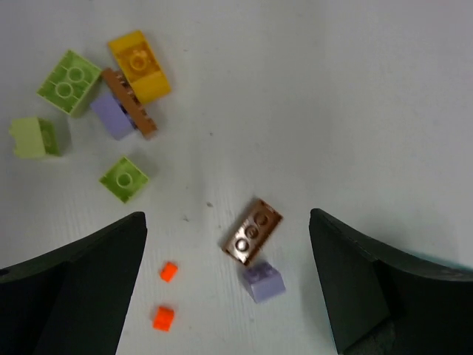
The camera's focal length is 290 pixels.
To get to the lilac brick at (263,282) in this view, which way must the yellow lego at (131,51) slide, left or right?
Right
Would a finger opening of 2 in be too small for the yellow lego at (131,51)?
No
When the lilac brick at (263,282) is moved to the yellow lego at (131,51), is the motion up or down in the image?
Up
